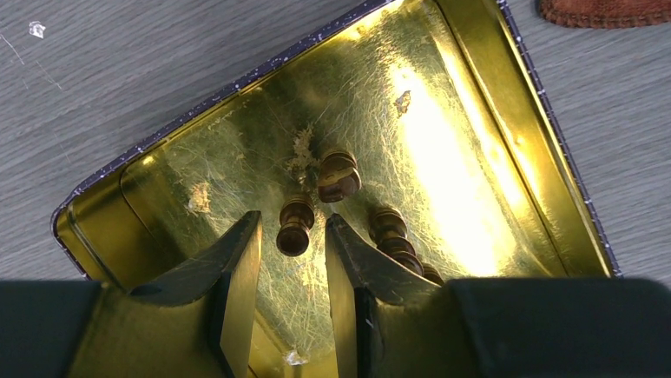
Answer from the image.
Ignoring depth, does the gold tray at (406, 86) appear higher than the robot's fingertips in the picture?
Yes.
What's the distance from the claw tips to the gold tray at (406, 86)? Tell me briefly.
Close to 77 millimetres.
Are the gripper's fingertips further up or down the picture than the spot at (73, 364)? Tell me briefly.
In the picture, the gripper's fingertips appear further up.
